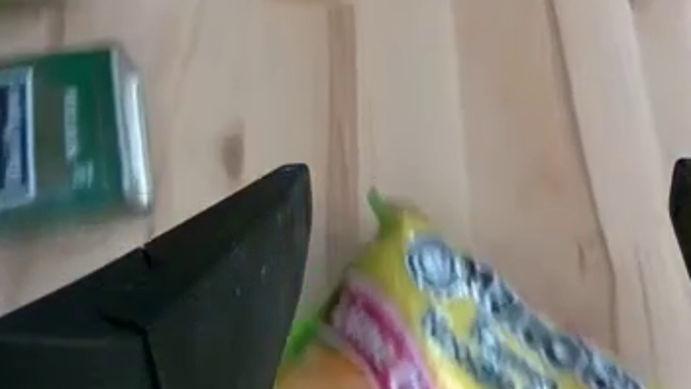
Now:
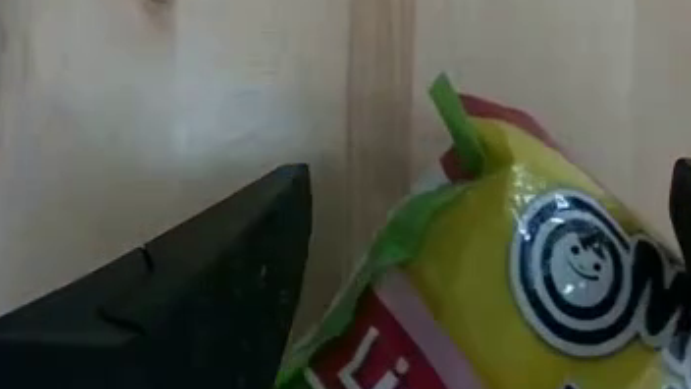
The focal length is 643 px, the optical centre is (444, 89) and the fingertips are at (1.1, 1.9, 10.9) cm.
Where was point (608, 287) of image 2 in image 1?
[449, 271]
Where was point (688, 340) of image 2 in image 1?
[486, 291]
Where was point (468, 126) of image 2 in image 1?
[383, 210]
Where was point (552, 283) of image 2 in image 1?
[423, 269]
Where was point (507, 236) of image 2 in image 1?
[402, 254]
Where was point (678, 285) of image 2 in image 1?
[482, 271]
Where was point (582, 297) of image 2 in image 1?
[437, 274]
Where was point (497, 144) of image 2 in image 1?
[397, 217]
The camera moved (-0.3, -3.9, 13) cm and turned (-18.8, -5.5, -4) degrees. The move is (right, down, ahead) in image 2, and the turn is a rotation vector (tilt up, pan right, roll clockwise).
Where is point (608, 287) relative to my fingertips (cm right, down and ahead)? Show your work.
Match in image 1: (449, 271)
Lens distortion: small
Without the rotation = (449, 271) rotated by (18.8, 5.5, 4) degrees = (505, 58)
Disparity in y = 58 − 287 = -229 px
Pixels from centre = 58 − 89 = -31 px
Depth = (focal length × move down − pixels from centre × move ahead) / disparity = (643 × (-3.9) − (-31) × 13) / (-229) = (-2507.7 − (-403)) / (-229) = -2104.7 / (-229) = 9.2 cm
Right of the camera = (x − centre x) × depth / focal length = (608 − 444) × 9.2 / 643 = 2.3 cm
Down from the camera = (y − centre y) × depth / focal length = (287 − 89) × 9.2 / 643 = 2.8 cm
From the fingertips = (right, down, depth) − fingertips = (2.3, 2.8, 9.2) − (1.1, 1.9, 10.9) = (1.2, 0.9, -1.7) cm
Is that point where the fingertips would close? yes
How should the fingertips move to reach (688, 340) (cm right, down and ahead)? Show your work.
Match in image 1: (486, 291)
Lens distortion: small
Without the rotation = (486, 291) rotated by (18.8, 5.5, 4) degrees = (539, 79)
Disparity in y = 79 − 340 = -261 px
Pixels from centre = 79 − 89 = -10 px
Depth = (focal length × move down − pixels from centre × move ahead) / disparity = (643 × (-3.9) − (-10) × 13) / (-261) = (-2507.7 − (-130)) / (-261) = -2377.7 / (-261) = 9.1 cm
Right of the camera = (x − centre x) × depth / focal length = (688 − 444) × 9.1 / 643 = 3.5 cm
Down from the camera = (y − centre y) × depth / focal length = (340 − 89) × 9.1 / 643 = 3.6 cm
From the fingertips = (right, down, depth) − fingertips = (3.5, 3.6, 9.1) − (1.1, 1.9, 10.9) = (2.4, 1.7, -1.8) cm
Is that point where the fingertips would close? maybe
